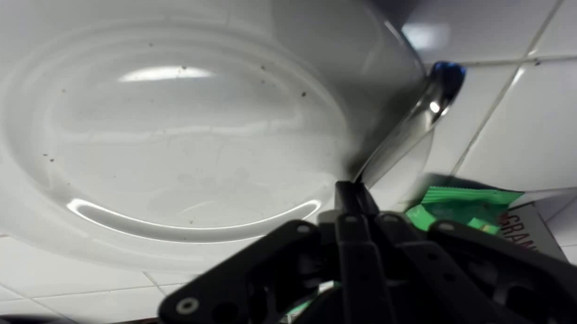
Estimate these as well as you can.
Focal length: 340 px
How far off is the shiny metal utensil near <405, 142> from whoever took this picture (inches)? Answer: Approximately 5.7 in.
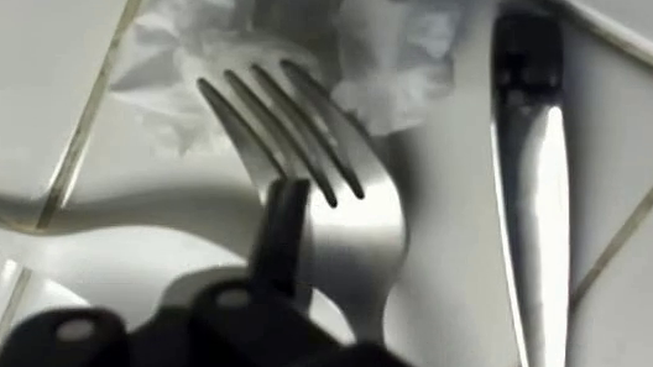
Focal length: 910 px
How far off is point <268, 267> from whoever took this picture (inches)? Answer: Approximately 5.1 in.
